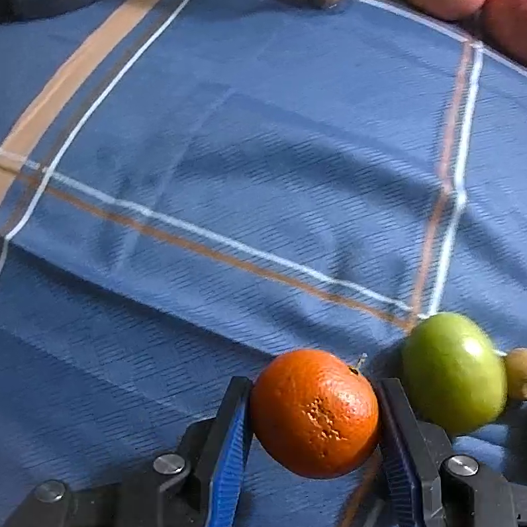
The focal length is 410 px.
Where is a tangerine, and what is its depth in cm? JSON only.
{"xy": [312, 408], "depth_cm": 9.3}
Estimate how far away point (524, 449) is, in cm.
16.5
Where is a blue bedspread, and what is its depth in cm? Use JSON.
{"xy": [62, 225], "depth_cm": 15.9}
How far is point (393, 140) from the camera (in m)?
0.204
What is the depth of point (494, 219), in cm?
19.8
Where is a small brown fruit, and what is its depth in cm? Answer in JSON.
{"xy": [526, 369], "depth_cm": 15.8}
